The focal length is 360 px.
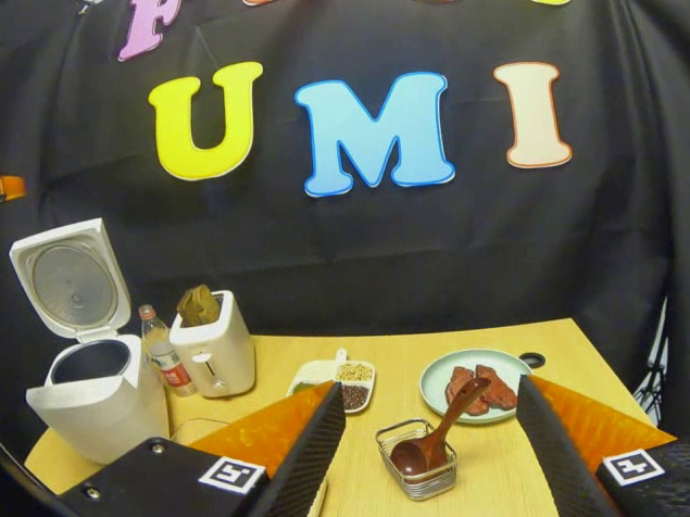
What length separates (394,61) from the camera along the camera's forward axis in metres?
0.674

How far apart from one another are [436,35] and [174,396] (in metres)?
1.081

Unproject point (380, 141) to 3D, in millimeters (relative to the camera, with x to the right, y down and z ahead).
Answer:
(72, -292, 734)

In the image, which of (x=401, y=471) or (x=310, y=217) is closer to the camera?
(x=401, y=471)

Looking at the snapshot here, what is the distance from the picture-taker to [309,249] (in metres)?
0.832

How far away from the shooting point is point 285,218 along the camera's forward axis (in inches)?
32.24

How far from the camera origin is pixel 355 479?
1.333ft

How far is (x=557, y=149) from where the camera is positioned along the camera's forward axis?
66.5 centimetres

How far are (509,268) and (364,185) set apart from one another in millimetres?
409

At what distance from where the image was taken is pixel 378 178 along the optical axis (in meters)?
0.760

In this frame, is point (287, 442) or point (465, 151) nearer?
point (287, 442)

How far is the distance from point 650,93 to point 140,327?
1.617 m

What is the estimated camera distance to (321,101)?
725 mm

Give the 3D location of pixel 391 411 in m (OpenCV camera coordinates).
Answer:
(0.066, 0.294, 0.539)

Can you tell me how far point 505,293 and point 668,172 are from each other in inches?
21.26

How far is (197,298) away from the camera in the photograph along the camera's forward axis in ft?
2.124

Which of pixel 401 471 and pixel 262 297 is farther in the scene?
pixel 262 297
